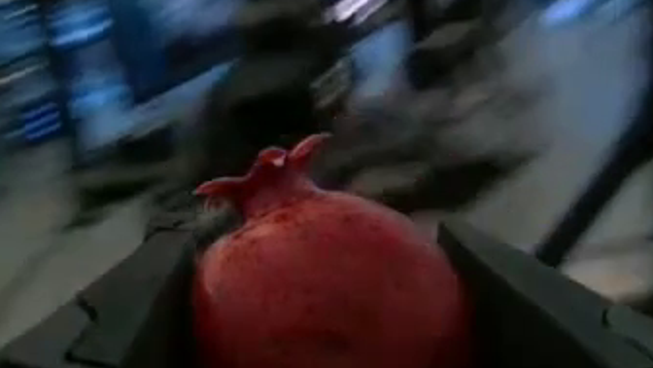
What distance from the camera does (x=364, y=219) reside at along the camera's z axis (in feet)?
0.297

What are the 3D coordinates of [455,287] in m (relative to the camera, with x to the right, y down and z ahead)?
(0.018, 0.014, 0.092)

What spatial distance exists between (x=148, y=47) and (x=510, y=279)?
97.1cm

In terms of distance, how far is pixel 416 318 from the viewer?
0.085 m

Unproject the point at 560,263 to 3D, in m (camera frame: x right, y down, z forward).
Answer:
(0.212, 0.072, 0.606)

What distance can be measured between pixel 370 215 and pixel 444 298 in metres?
0.015

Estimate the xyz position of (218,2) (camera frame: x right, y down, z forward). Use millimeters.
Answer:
(-218, -363, 1229)

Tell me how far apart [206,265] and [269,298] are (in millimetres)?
12

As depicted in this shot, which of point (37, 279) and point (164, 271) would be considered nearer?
point (164, 271)

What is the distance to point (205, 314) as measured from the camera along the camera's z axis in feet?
0.278

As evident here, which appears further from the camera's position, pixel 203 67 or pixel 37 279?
pixel 37 279

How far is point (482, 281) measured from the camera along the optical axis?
0.297ft

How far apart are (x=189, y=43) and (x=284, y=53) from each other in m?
0.722

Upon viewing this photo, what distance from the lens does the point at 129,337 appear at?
2.59 inches

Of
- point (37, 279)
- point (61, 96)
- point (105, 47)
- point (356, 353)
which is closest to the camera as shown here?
point (356, 353)

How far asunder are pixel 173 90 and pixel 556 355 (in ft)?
3.353

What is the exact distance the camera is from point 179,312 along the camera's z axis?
0.269 ft

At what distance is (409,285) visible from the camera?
86mm

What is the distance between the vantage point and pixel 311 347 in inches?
3.19

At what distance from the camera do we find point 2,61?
4505mm

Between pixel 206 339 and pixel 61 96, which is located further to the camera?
pixel 61 96

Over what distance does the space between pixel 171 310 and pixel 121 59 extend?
2.955ft

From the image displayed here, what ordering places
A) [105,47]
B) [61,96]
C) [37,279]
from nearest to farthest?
1. [105,47]
2. [61,96]
3. [37,279]
